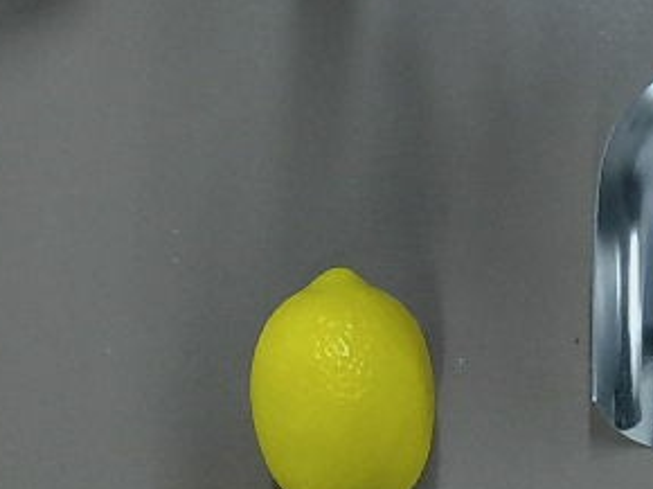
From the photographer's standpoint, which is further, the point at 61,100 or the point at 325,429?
the point at 61,100

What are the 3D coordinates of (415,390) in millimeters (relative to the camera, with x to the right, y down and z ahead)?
(30, 50, 355)

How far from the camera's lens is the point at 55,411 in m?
0.43

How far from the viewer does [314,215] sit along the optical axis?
0.42 metres

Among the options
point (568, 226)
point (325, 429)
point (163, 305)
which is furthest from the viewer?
point (163, 305)

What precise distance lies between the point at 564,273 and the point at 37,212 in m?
0.21

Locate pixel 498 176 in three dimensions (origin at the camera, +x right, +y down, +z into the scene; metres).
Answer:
(0.068, -0.027, 0.409)

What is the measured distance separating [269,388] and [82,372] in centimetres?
10.6

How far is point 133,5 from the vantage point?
448mm

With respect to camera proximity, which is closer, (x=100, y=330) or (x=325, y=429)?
(x=325, y=429)

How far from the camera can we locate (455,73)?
41.9 centimetres

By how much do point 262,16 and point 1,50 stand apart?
0.359ft

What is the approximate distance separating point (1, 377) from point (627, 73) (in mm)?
277

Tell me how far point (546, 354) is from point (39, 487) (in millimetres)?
206

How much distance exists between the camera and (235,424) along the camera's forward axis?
414 millimetres

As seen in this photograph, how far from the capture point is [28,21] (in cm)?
45.6

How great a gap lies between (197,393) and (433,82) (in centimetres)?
15.5

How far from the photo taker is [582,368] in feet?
1.28

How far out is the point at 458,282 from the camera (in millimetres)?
406

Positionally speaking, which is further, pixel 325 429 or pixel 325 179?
pixel 325 179

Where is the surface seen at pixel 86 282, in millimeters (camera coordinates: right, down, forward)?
(-95, 16, 435)

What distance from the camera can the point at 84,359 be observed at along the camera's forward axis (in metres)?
0.43

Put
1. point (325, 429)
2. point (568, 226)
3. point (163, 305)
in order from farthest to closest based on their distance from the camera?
point (163, 305), point (568, 226), point (325, 429)
